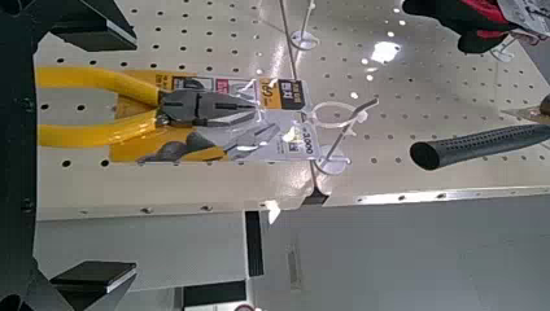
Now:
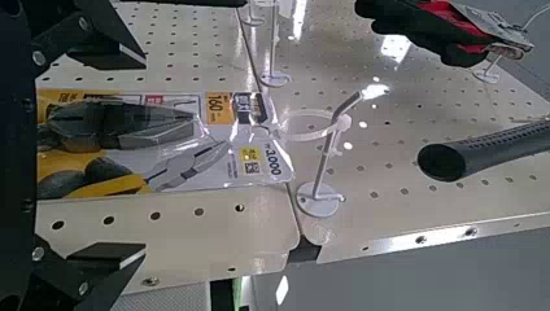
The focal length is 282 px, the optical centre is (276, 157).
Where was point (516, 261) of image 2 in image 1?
[487, 213]
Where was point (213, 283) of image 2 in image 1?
[248, 212]
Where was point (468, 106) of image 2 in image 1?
[474, 86]
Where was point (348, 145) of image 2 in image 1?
hidden
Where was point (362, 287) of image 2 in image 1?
[349, 219]
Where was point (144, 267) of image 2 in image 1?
[204, 200]
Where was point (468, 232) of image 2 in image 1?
[439, 196]
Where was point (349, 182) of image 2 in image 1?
[356, 148]
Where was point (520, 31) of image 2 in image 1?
[544, 17]
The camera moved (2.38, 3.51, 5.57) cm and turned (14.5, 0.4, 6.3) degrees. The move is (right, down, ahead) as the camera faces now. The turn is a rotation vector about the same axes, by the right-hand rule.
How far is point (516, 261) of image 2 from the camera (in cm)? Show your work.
Match in image 1: (487, 213)
Lens distortion: small
With the camera's turn undone = (487, 213) rotated by (-14.5, -0.4, -6.3) degrees = (509, 266)
Shift in x = 509 - 516 = -7 px, too small to triangulate
Depth ≈ 94.0 cm
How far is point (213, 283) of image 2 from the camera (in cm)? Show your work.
Match in image 1: (248, 212)
Lens distortion: small
With the camera's turn undone = (248, 212) rotated by (-14.5, -0.4, -6.3) degrees = (254, 295)
Shift in x = 254 - 213 = 41 px
Pixels from centre = 254 - 276 = -22 px
Depth = (focal length · move right - pixels from centre · move ahead) / shift = (282 · 2.38 - (-22) · 5.57) / 41 = (671.16 - (-122.54)) / 41 = 793.7 / 41 = 19.4 cm
